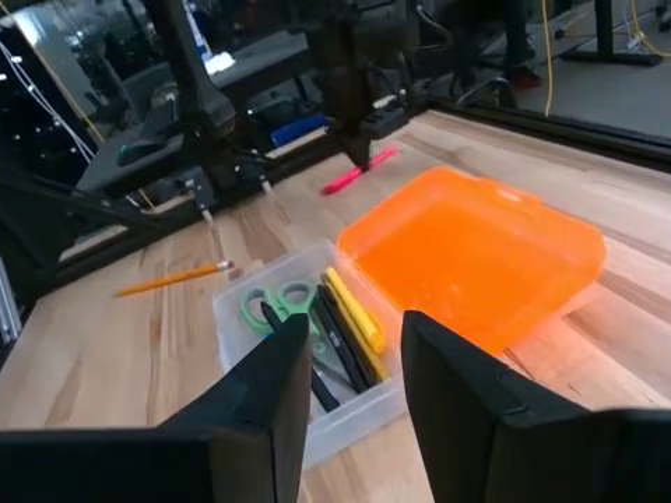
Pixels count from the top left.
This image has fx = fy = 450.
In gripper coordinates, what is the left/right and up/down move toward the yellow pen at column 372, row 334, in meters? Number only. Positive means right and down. [0.037, 0.126]
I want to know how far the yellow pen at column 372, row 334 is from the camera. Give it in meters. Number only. 0.347
